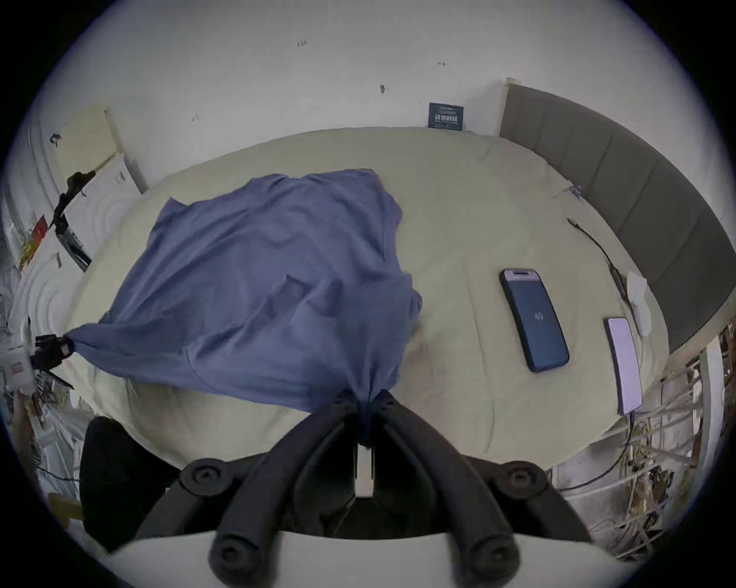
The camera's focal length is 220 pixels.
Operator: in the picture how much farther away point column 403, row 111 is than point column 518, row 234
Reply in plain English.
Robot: 46.5 centimetres, approximately.
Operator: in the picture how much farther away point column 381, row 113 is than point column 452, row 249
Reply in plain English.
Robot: 48.7 centimetres, approximately.
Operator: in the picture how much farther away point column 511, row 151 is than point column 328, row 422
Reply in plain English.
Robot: 48.5 centimetres, approximately.
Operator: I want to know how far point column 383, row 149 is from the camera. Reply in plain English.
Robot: 55.1 centimetres, roughly.
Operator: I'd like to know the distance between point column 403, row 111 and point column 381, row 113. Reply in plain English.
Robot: I'd say 10.8 centimetres.
